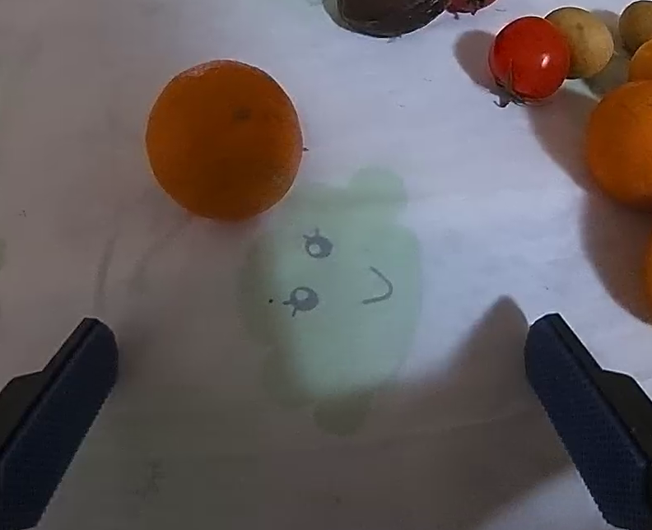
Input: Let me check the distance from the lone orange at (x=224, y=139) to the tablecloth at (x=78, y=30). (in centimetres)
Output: 12.2 centimetres.
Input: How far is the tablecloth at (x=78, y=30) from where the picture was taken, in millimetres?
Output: 174 millimetres.
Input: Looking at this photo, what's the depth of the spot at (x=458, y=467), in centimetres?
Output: 10.6 centimetres.
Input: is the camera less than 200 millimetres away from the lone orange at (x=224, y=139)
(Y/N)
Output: Y.
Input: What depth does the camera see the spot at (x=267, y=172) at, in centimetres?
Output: 11.7 centimetres.
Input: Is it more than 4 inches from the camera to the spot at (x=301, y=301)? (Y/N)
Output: Y.
